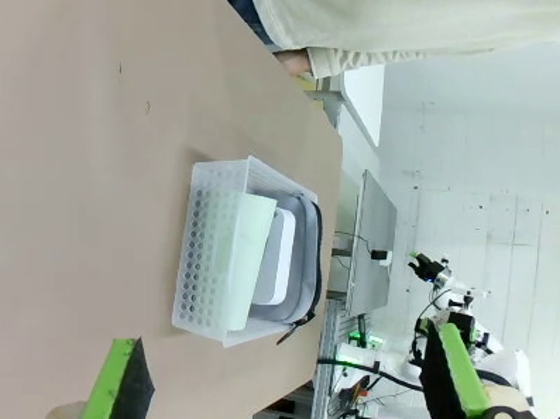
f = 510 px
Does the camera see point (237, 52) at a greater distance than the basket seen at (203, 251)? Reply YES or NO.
YES
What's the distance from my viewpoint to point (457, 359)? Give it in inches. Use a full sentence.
In this image, the depth of point (457, 359) is roughly 4.8 in.
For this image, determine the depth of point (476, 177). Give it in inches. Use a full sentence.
In camera coordinates, point (476, 177) has a depth of 142.6 in.
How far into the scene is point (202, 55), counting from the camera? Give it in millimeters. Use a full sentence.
From where the picture was taken, point (202, 55) is about 584 mm away.
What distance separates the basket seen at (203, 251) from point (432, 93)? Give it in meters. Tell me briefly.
Straight-line distance, the basket seen at (203, 251) to point (432, 93): 3.654 m.
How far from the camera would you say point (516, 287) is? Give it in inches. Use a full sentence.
The estimated depth of point (516, 287) from the camera is 129.6 in.
